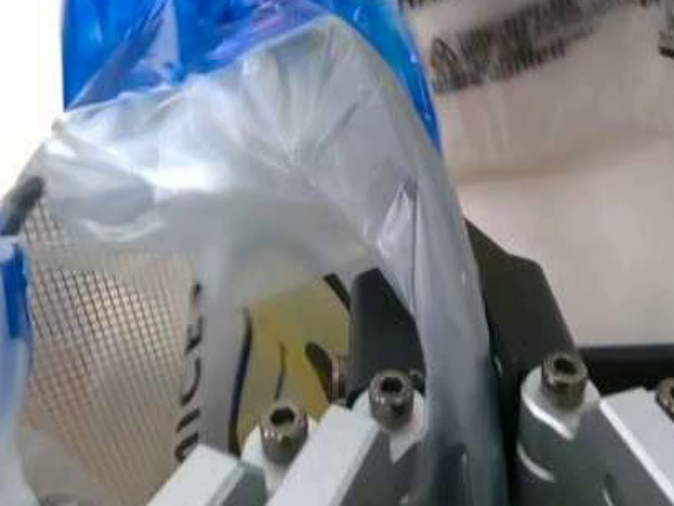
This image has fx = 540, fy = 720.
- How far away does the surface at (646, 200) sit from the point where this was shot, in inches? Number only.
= 15.4
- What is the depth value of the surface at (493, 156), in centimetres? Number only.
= 40.6
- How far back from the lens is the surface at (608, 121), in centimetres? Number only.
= 35.8
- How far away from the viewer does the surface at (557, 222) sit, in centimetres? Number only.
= 43.2
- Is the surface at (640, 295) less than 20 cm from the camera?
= No.
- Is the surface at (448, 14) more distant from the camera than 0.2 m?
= Yes.
